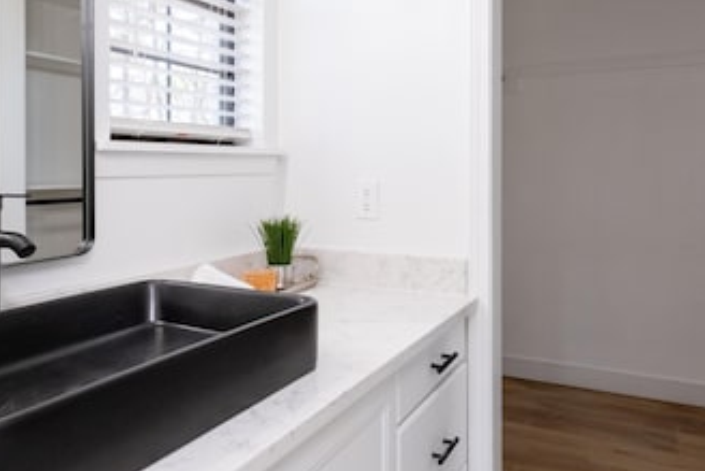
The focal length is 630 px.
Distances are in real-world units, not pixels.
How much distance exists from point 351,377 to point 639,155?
257 centimetres

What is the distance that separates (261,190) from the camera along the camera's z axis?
1932 mm

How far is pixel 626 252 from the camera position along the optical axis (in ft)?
10.6

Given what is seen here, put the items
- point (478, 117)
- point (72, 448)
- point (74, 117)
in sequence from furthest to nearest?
point (478, 117)
point (74, 117)
point (72, 448)

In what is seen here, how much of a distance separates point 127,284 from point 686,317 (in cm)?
277

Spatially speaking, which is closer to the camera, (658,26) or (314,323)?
(314,323)

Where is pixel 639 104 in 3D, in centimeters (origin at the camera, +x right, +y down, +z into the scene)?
(144, -67, 310)

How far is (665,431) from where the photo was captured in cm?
287

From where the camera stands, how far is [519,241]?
349cm

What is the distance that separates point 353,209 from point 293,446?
1.07 meters

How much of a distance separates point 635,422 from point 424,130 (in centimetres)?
196

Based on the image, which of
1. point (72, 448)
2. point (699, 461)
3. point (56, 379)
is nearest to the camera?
point (72, 448)

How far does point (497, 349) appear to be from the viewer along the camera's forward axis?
72.4 inches

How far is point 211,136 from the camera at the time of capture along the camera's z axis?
1.78m

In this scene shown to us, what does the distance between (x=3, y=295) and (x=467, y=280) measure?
1.12 meters

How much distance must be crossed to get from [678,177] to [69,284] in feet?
9.18

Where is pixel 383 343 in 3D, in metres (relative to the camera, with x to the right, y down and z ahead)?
(0.06, 0.21, 1.31)

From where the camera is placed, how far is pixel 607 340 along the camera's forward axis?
3323 millimetres

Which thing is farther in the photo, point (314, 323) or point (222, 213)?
point (222, 213)

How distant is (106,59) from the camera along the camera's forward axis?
4.62 feet

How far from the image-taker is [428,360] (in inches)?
58.9

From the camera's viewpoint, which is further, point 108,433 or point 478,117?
point 478,117

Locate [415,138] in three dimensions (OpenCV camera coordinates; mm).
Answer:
(182, -284, 1791)
